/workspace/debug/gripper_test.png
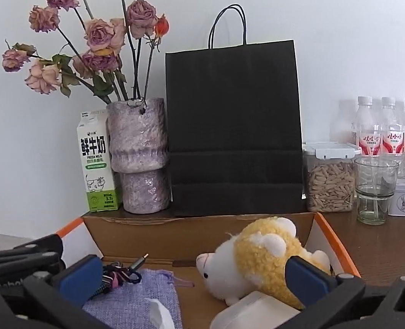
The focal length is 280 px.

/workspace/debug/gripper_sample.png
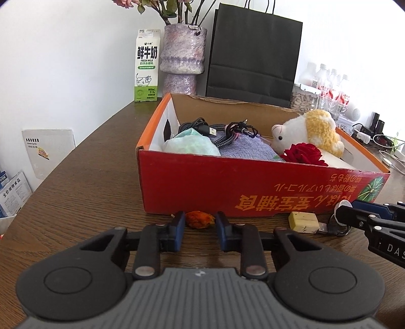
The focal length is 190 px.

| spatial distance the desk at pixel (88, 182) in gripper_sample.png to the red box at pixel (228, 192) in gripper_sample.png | 6.7 inches. |
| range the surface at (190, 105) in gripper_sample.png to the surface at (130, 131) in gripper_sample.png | 4.9 inches. |
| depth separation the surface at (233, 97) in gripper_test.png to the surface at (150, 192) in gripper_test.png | 3.1 inches. |
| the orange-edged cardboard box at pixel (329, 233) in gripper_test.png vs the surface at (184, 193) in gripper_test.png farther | The surface at (184, 193) in gripper_test.png. |
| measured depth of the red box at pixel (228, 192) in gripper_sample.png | 6.3 inches. |
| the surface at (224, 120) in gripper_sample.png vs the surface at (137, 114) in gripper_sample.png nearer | The surface at (224, 120) in gripper_sample.png. |
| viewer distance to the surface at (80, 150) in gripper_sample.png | 10.6 inches. |
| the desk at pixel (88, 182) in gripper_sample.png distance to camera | 8.2 inches. |
